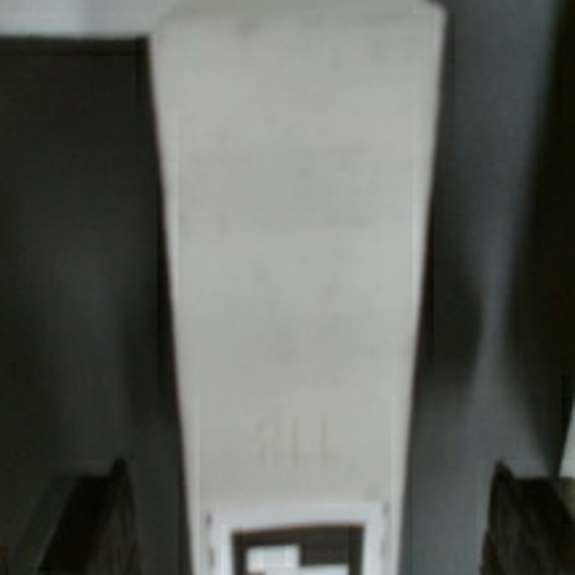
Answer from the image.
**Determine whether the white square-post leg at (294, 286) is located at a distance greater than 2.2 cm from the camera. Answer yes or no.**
yes

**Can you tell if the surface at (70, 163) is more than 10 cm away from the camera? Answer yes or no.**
no

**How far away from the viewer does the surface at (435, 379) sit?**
about 9.3 cm

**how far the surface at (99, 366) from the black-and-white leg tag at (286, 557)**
about 5.0 cm

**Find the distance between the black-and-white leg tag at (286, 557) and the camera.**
about 6.3 cm

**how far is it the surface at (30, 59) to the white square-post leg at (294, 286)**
about 5.5 cm

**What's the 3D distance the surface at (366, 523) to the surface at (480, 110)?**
about 4.8 cm

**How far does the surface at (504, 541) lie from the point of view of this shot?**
about 7.6 cm

